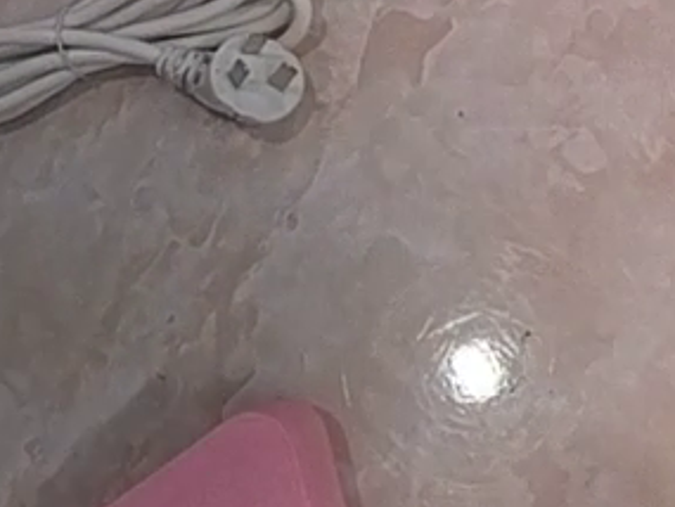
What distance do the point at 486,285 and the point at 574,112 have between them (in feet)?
0.233

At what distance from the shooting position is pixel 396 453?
28.2 cm

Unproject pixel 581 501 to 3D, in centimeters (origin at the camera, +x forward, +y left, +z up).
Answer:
(26.4, -8.3, -8.0)

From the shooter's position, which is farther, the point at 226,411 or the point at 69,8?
the point at 69,8

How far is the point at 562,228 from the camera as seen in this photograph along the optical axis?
0.286 metres

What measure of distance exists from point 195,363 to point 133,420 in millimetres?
33

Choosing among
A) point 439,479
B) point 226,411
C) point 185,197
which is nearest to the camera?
point 439,479

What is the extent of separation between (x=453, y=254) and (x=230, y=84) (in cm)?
9.9

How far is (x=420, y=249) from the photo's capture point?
29.6cm

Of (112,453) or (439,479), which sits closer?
(439,479)

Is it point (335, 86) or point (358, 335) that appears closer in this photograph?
point (358, 335)

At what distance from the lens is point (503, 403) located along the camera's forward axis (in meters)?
0.278

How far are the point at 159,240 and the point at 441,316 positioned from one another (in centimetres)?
11.2

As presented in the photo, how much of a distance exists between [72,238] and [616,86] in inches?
8.66

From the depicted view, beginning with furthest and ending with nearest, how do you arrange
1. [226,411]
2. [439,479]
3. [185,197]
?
[185,197] → [226,411] → [439,479]

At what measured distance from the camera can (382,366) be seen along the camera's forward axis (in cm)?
29.0

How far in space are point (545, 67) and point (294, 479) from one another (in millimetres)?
173

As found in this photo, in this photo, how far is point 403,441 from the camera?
28.3cm

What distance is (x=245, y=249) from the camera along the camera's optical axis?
31.1 centimetres

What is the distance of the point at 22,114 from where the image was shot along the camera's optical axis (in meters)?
0.349

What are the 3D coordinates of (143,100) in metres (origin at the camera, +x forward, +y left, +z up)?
(0.336, 0.078, 0.064)

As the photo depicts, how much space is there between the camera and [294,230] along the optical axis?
30.8 centimetres

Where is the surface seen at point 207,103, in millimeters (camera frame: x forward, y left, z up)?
(315, 49, 58)
